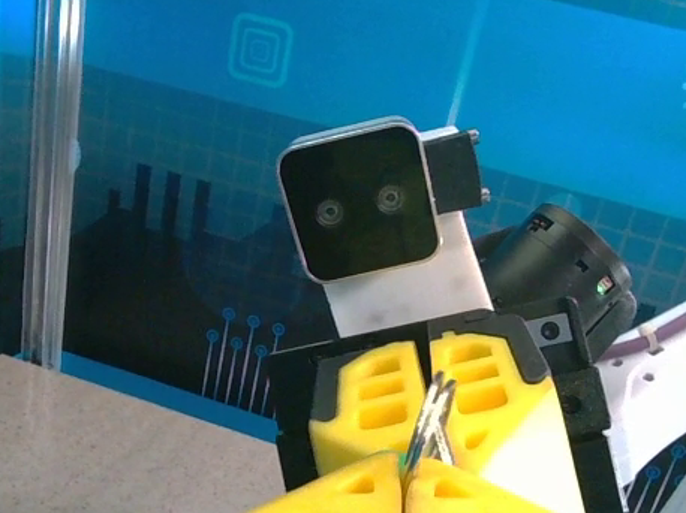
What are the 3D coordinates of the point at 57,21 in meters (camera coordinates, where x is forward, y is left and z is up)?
(0.750, 0.346, 0.286)

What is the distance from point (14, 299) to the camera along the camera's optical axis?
0.839m

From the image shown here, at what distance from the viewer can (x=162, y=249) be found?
2.682 ft

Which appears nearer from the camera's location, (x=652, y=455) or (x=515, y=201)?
(x=652, y=455)

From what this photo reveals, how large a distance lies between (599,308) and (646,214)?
46.8 centimetres

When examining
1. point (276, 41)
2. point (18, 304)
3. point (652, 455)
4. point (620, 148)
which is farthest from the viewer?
point (18, 304)

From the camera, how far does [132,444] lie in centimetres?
70.9

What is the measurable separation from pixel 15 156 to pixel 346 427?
0.794 metres

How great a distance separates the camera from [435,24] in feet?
2.149

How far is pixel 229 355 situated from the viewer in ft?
2.712

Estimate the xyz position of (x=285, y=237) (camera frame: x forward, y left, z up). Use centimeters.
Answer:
(76.3, 7.2, 2.5)

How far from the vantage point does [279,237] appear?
765 mm

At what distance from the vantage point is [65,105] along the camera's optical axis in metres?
0.785

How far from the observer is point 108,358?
0.888 meters

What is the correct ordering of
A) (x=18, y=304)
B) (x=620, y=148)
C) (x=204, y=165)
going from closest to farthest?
(x=620, y=148) < (x=204, y=165) < (x=18, y=304)

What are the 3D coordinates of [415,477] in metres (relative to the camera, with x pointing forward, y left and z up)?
(0.080, -0.010, -0.031)

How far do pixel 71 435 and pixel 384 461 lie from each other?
0.721m

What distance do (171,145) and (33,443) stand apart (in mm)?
390

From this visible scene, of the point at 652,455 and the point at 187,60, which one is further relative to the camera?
the point at 187,60

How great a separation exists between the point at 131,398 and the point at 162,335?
0.097 m

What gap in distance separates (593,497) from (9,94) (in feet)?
2.616

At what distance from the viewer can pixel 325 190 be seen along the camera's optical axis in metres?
0.166

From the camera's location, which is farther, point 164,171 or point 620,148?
point 164,171
